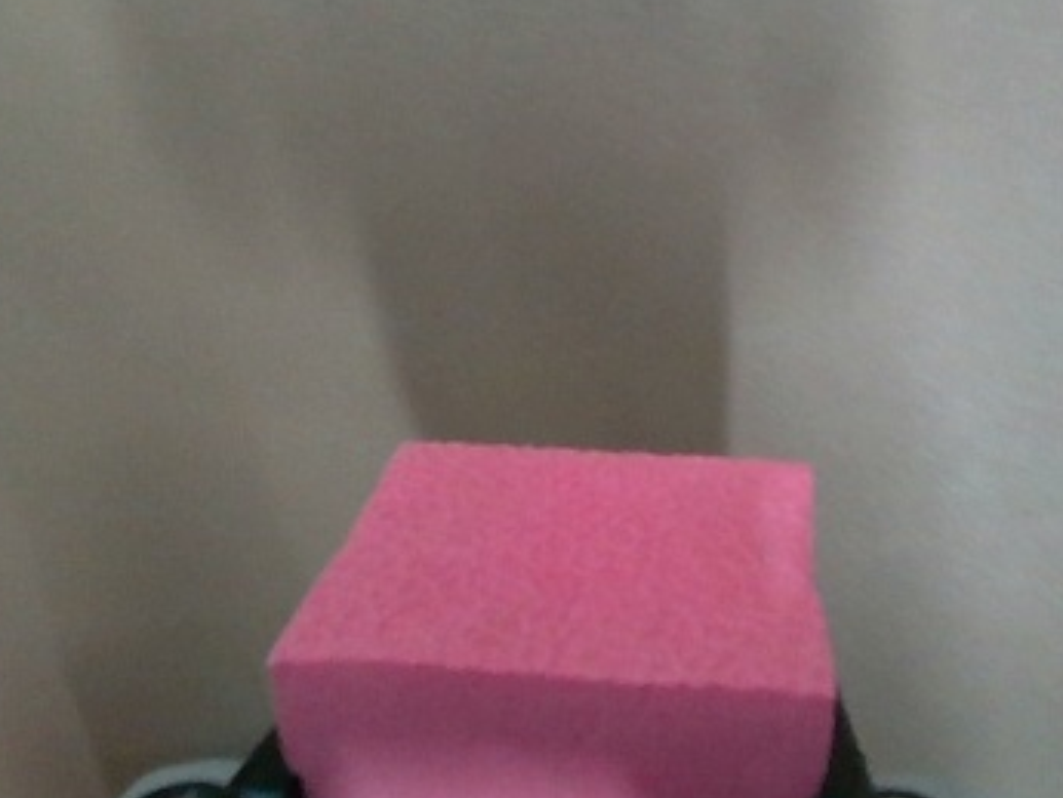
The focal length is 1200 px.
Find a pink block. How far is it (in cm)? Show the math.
Pixel: (559, 670)
Opposite edges: (285, 733), (830, 733)
Span in pixels = 830 - 285 = 545 px
True span ≈ 5.8 cm
Depth = focal length · true span / span in pixels = 1200 · 5.8 / 545 = 12.8 cm
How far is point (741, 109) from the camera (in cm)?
22.9
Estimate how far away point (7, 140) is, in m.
0.247
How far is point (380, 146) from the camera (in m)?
0.238
